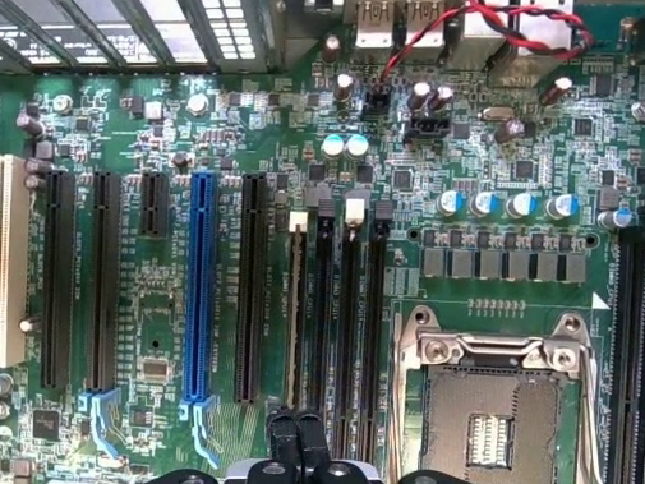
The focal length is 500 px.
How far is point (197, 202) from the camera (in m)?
0.196
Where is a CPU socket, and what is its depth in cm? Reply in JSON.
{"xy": [500, 416], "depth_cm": 19.3}
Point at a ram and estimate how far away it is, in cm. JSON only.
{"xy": [296, 312], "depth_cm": 19.8}
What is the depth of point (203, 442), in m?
0.196
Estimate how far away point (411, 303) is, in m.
0.198
